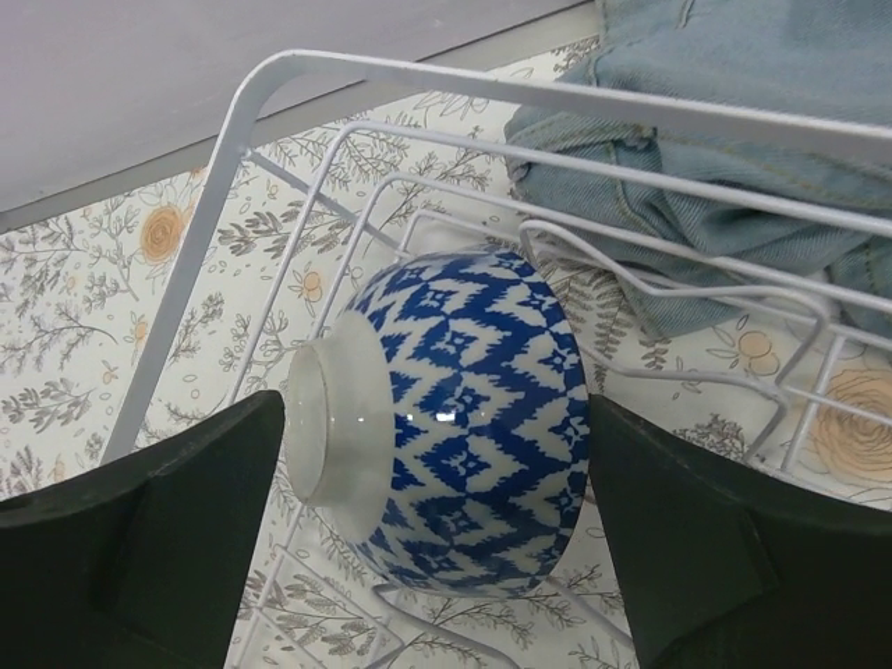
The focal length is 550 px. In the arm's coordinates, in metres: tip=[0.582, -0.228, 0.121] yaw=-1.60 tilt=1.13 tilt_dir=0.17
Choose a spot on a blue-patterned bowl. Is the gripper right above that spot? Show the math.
Blue-patterned bowl: at (438, 411)
Going straight down, the gripper lands at: (430, 405)
Error right in the image ≈ 0.013 m
Error up in the image ≈ -0.004 m
Image right, in the arm's axes = (cos(yaw), sin(yaw)) = (cos(-1.60), sin(-1.60)) = (-0.029, -1.000)
Image up, in the arm's axes = (-sin(yaw), cos(yaw)) = (1.000, -0.029)
Move = error right × image right + error up × image up = 0.013 × (-0.029, -1.000) + (-0.004) × (1.000, -0.029) = (-0.004, -0.013) m
Goal = tip + move = (0.582, -0.228) + (-0.004, -0.013) = (0.578, -0.241) m
Distance to move = √((-0.004)² + (-0.013)²) = 0.014 m
Lined up (within 0.02 m)? 0.014 < 0.02, so yes
